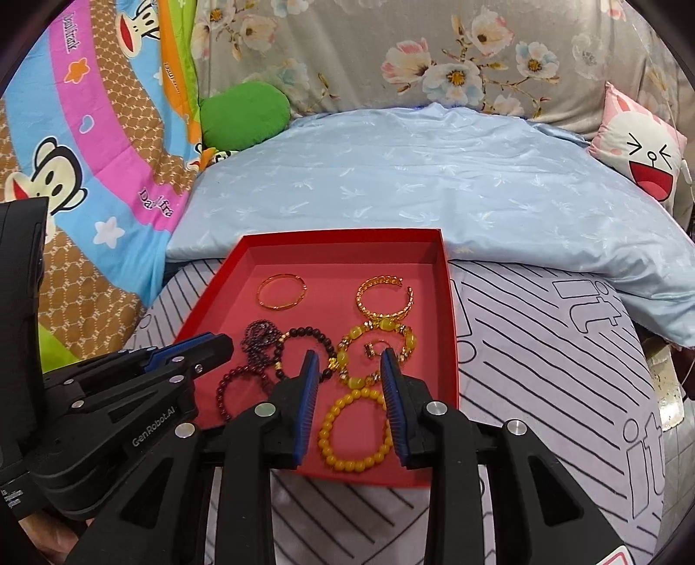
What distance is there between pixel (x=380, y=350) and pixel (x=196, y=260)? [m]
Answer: 0.34m
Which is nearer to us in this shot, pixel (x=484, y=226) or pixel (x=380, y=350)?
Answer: pixel (x=380, y=350)
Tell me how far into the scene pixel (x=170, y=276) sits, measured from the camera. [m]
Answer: 0.42m
